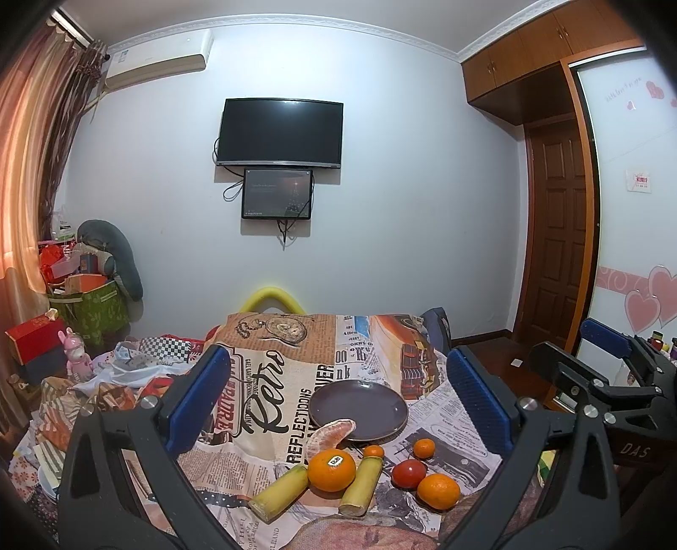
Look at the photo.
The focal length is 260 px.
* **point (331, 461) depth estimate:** 0.27 m.
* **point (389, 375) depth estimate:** 0.60 m.
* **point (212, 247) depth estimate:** 1.40 m.
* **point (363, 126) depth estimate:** 1.48 m.
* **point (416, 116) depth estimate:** 1.54 m.
